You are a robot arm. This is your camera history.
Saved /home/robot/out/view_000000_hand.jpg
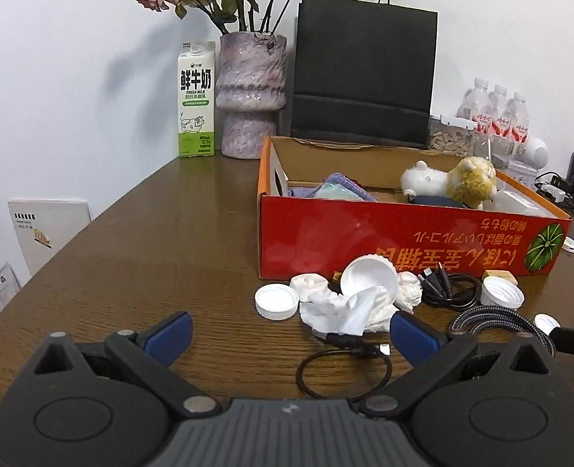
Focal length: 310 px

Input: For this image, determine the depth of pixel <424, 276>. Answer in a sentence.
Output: Pixel <424, 276> lies at roughly 24.2 cm from the camera.
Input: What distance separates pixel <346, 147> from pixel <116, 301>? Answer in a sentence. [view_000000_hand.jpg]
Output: The vector from pixel <346, 147> to pixel <116, 301> has a length of 34.8 cm.
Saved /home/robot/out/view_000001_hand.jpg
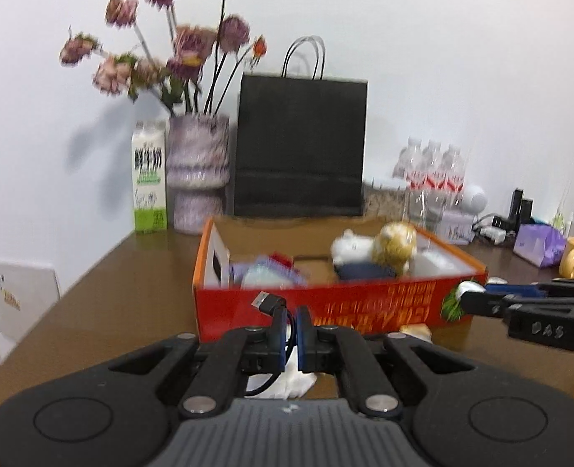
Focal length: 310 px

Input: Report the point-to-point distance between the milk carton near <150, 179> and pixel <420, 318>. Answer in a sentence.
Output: Measured in 3D, the distance from the milk carton near <150, 179> to pixel <420, 318> is 56.8 cm.
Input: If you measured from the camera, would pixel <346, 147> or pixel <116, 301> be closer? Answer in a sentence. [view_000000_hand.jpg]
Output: Comparing how far pixel <346, 147> and pixel <116, 301> are from the camera, the nearer is pixel <116, 301>.
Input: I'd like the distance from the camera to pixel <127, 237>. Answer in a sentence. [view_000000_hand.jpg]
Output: The distance from the camera to pixel <127, 237> is 30.1 cm.
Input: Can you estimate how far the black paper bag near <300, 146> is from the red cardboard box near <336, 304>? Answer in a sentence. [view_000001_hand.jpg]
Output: The direct distance between the red cardboard box near <336, 304> and the black paper bag near <300, 146> works out to 39.9 cm.
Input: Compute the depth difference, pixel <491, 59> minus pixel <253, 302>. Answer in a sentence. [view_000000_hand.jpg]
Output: The camera's distance to pixel <491, 59> is greater than its distance to pixel <253, 302> by 31.0 cm.
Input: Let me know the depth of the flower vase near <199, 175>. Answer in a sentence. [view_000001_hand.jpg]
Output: Relative to the camera, the flower vase near <199, 175> sits at a depth of 58.8 cm.
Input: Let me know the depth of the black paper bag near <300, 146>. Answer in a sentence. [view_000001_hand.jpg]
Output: Looking through the camera, the black paper bag near <300, 146> is about 60.3 cm away.
